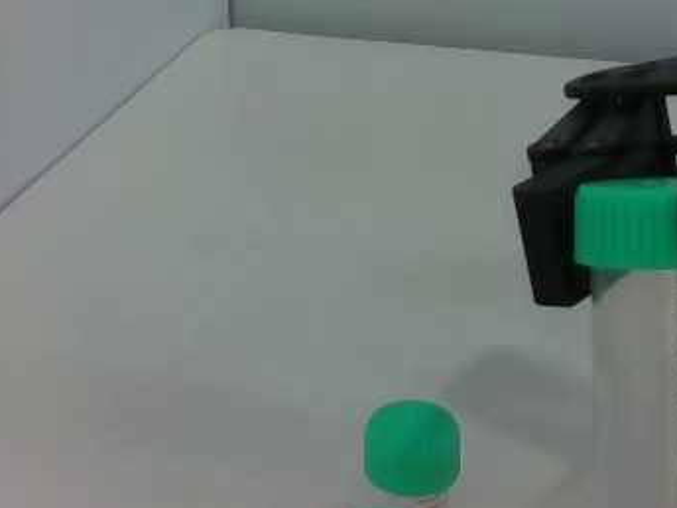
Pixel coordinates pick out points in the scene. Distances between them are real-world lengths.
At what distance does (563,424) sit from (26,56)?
0.311m

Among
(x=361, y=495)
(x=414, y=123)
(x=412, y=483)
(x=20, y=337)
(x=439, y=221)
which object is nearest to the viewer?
(x=412, y=483)

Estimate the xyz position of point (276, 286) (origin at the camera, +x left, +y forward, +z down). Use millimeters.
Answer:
(27, 531, 14)

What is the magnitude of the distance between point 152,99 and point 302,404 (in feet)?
0.985

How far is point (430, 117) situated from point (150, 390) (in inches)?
11.29

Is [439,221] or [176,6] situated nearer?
[439,221]

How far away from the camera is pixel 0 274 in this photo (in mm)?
536

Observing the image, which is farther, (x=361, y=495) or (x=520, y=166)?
(x=520, y=166)

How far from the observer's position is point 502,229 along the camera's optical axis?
1.888 feet

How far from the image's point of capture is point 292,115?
2.261 ft

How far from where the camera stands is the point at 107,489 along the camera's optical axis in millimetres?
420

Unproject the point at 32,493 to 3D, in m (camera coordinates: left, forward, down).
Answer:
(0.104, 0.418, 0.081)

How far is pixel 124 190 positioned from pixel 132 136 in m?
0.064

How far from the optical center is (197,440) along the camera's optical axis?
442 mm

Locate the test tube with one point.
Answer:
[650,463]

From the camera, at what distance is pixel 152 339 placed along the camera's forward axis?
1.623 ft

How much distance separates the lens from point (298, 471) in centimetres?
42.7

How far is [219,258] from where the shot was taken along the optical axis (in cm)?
55.0
